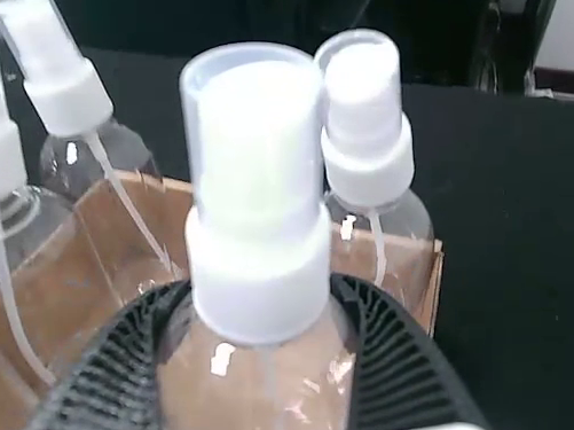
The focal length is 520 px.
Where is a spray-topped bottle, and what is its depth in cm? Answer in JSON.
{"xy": [88, 149], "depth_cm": 18.1}
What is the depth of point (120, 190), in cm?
19.8
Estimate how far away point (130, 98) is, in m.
0.354
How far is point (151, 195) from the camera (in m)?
0.210
